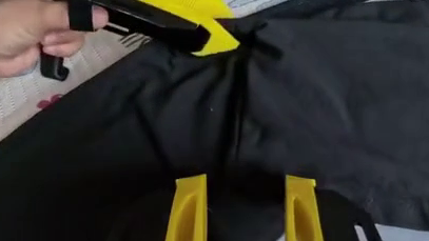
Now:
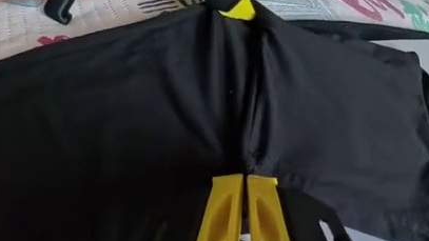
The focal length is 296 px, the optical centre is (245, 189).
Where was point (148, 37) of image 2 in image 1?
[123, 81]
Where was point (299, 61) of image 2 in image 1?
[284, 53]
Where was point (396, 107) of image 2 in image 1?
[413, 70]
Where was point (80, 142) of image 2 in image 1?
[82, 200]
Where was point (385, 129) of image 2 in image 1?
[401, 101]
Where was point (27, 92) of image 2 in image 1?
[33, 163]
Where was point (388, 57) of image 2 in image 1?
[397, 14]
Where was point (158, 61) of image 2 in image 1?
[139, 100]
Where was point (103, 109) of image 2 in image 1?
[97, 163]
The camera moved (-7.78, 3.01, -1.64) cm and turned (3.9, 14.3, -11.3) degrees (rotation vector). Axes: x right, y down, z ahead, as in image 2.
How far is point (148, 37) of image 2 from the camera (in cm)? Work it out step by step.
Match in image 1: (123, 81)
Lens distortion: too large to triangulate
Estimated depth ≈ 30.2 cm
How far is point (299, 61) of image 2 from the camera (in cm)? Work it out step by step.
Match in image 1: (284, 53)
Lens distortion: too large to triangulate
Estimated depth ≈ 35.3 cm
